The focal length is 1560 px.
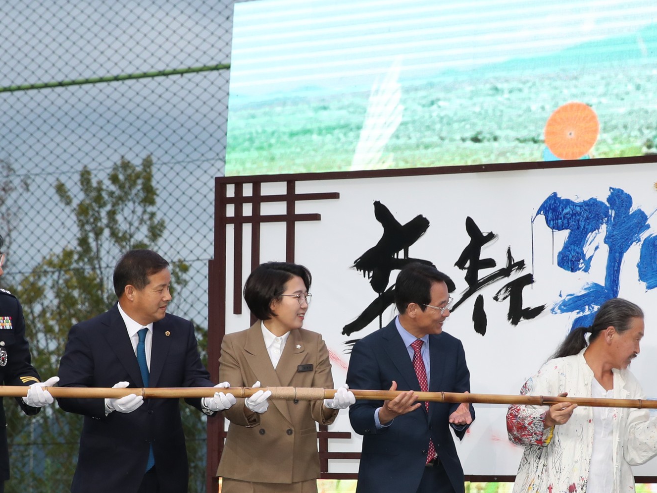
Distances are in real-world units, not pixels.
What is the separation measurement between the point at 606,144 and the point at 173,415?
86.1 inches

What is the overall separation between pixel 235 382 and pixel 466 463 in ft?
4.19

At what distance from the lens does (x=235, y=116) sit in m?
7.31

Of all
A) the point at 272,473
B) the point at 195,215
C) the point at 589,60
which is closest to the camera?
the point at 272,473

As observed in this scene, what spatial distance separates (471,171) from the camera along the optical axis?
21.7ft

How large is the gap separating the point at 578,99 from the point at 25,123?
328 centimetres

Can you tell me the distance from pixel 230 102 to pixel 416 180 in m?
1.10

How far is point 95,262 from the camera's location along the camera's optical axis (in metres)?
8.37

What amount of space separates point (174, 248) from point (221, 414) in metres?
2.10

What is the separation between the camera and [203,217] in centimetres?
786

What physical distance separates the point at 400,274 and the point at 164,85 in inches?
102

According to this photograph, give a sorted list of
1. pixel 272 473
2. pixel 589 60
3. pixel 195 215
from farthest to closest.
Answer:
pixel 195 215
pixel 589 60
pixel 272 473

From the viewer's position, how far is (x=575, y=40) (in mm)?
6665

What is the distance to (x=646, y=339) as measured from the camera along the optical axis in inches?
246

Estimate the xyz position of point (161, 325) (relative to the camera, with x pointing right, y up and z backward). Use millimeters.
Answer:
(-608, -289, -5717)

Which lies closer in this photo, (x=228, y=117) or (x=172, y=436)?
(x=172, y=436)

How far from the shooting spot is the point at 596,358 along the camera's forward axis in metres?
5.60

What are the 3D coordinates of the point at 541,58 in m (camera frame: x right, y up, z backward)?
(0.91, 0.81, -6.72)

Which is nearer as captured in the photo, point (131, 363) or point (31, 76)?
point (131, 363)

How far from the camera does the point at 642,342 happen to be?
6232 mm

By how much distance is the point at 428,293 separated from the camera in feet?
18.3

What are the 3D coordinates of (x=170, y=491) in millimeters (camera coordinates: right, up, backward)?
(-570, -882, -5636)
